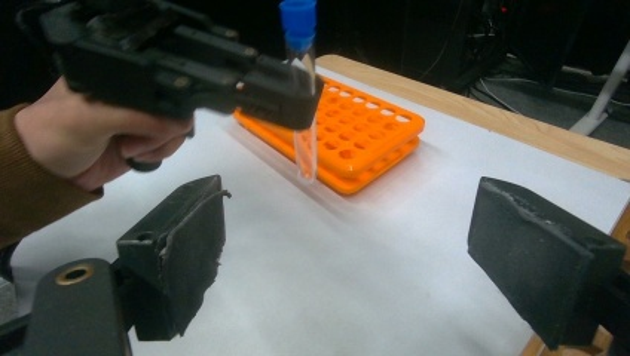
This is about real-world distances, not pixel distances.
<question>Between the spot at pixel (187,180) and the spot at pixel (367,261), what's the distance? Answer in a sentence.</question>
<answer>The distance separating the spot at pixel (187,180) and the spot at pixel (367,261) is roughly 23.3 centimetres.</answer>
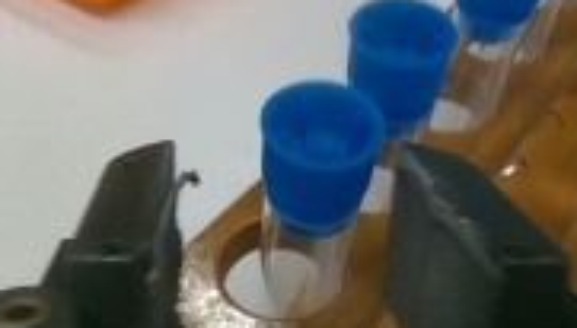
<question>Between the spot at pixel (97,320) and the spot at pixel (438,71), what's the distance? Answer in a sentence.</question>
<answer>The distance separating the spot at pixel (97,320) and the spot at pixel (438,71) is roughly 5.2 centimetres.</answer>
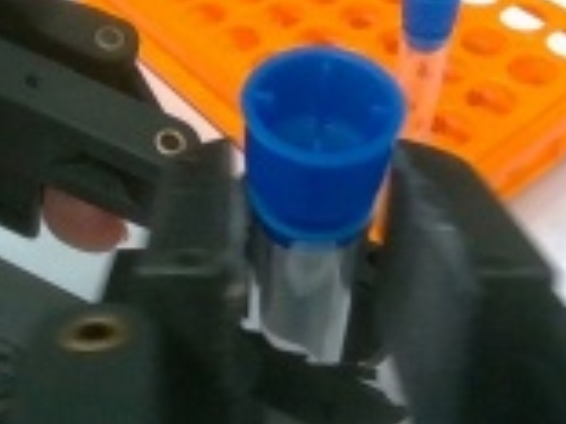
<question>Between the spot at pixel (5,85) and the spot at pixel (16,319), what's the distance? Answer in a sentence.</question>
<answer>The distance separating the spot at pixel (5,85) and the spot at pixel (16,319) is roughly 4.1 centimetres.</answer>
